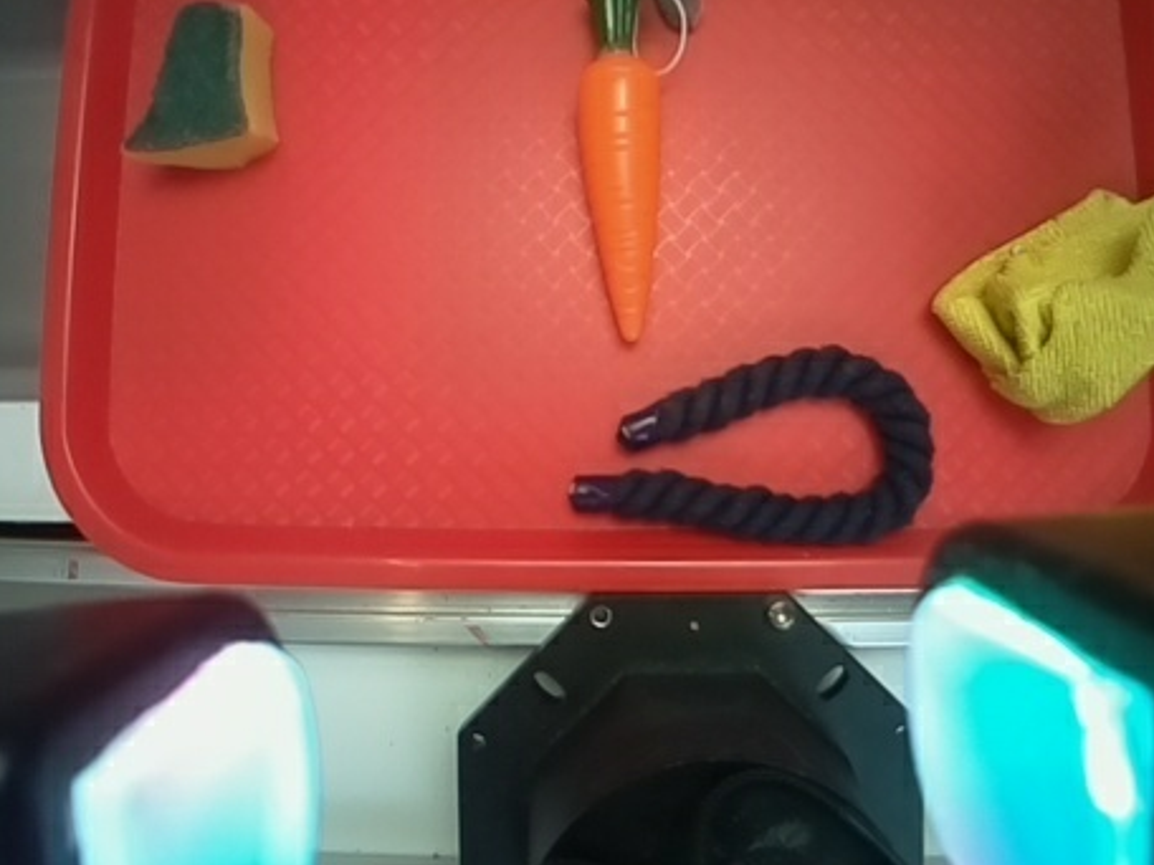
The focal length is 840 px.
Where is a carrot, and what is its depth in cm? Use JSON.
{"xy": [623, 190], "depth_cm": 28.3}
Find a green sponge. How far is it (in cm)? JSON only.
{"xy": [208, 89], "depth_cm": 27.3}
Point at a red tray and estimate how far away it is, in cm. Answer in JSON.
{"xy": [360, 469], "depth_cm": 29.0}
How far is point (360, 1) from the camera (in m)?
0.305
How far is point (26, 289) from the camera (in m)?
0.297
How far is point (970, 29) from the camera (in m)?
0.306
